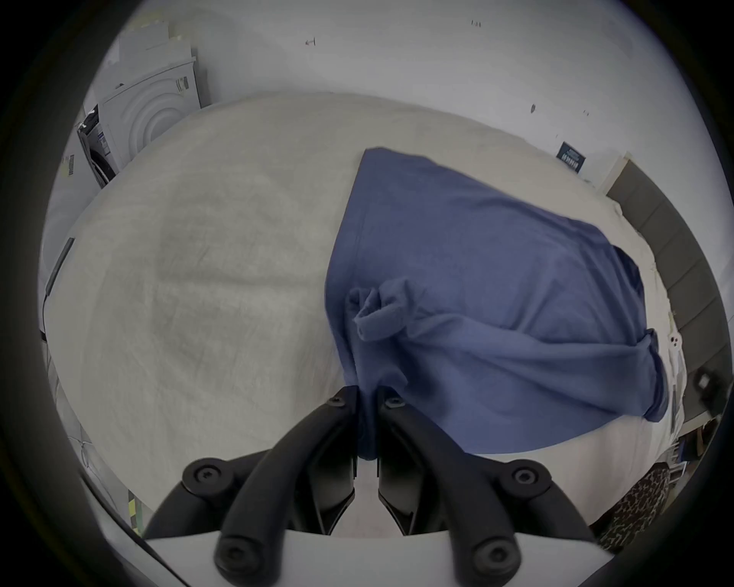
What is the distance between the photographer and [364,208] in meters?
0.204

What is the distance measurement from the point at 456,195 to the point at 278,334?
0.793 feet

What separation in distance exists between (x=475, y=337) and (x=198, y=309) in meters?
0.214

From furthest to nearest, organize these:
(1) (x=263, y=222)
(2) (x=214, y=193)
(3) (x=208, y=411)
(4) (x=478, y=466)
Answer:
1. (2) (x=214, y=193)
2. (1) (x=263, y=222)
3. (3) (x=208, y=411)
4. (4) (x=478, y=466)

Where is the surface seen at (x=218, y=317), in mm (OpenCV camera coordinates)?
(-113, 18, 139)

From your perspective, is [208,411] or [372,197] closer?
[208,411]

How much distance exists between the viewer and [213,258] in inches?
6.44

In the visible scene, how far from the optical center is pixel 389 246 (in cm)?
18.1

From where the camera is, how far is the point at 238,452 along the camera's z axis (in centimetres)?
9.7

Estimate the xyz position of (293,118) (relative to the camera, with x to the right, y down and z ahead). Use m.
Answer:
(-0.165, -0.389, 0.356)

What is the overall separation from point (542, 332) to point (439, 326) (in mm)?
110

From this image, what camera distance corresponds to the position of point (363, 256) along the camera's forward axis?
0.174 metres

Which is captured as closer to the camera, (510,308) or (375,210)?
(510,308)

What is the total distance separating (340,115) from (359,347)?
499mm

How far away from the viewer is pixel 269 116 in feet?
1.217

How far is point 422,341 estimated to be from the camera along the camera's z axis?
0.466ft

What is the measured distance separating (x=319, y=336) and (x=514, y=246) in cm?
22.3

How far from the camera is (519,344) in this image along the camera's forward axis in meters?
0.140

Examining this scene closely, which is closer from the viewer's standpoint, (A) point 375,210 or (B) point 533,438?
(B) point 533,438

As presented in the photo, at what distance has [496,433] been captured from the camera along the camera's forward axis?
11.6 centimetres

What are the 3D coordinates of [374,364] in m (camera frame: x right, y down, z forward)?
(0.004, 0.041, 0.123)

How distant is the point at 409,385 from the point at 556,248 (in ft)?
0.876

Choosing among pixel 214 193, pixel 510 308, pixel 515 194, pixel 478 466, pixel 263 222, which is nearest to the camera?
pixel 478 466
